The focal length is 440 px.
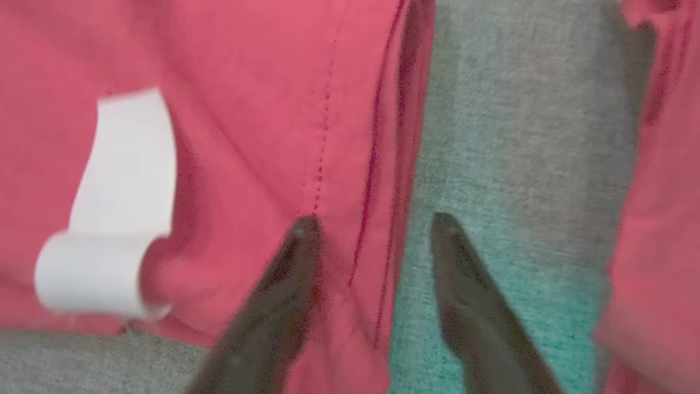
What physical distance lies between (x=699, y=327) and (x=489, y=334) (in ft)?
0.112

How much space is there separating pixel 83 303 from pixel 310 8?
0.294 feet

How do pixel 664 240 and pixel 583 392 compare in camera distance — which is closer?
pixel 664 240

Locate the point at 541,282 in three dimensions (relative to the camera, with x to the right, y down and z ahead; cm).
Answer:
(4.8, 2.1, 10.7)

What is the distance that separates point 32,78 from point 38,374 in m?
0.086

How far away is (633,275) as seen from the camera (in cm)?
7.1

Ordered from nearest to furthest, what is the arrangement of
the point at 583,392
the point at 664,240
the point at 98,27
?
the point at 664,240 < the point at 583,392 < the point at 98,27

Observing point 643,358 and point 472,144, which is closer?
point 643,358

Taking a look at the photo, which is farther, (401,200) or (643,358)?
(401,200)

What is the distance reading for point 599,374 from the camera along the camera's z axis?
0.334 ft

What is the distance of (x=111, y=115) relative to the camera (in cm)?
12.0

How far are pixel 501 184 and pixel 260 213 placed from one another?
0.207 feet

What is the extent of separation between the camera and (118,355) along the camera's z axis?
123 millimetres

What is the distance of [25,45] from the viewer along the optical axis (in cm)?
13.2

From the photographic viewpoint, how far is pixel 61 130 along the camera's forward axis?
12.7 centimetres

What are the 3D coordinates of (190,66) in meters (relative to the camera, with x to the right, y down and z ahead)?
(-0.044, -0.036, 0.122)

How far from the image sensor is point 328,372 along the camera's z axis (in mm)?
103

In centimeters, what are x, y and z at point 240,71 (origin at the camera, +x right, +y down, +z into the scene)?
(-2.9, -3.3, 11.7)

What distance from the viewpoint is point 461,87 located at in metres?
0.118

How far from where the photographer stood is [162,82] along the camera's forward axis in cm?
12.0

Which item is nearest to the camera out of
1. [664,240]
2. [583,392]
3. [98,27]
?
[664,240]

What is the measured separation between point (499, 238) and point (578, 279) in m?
0.021
